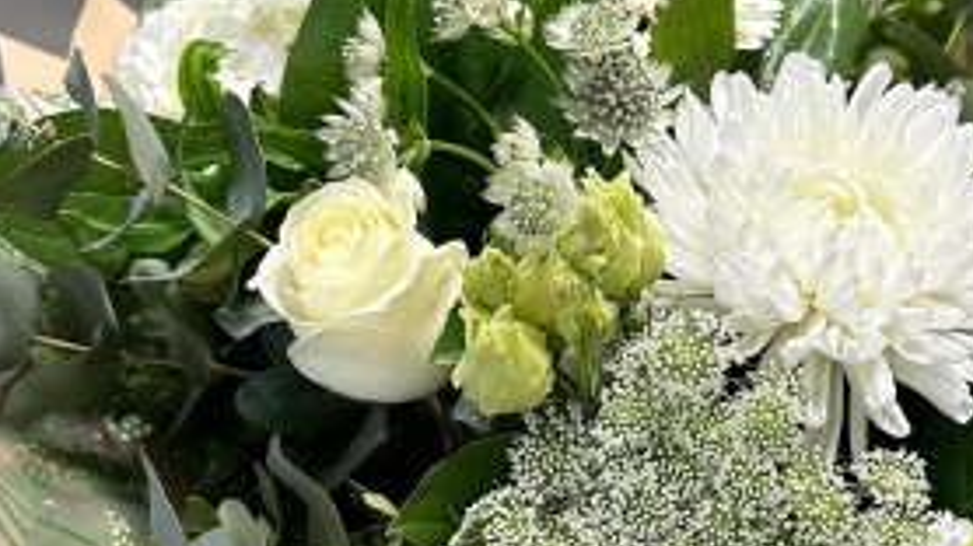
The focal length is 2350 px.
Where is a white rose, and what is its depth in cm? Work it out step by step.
Position in the image: (362, 288)
Opposite edges: (334, 183), (393, 400)
Size in pixels = √((393 − 334)² + (400 − 183)²) = 225 px
Real size ≈ 5.7 cm
Depth = focal length × real size / size in pixels = 2350 × 5.7 / 225 = 59.5 cm
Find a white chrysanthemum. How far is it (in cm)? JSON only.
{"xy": [855, 239], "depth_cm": 59.2}
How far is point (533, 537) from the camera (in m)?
0.599
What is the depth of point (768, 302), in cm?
59.9
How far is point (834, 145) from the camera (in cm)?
61.2
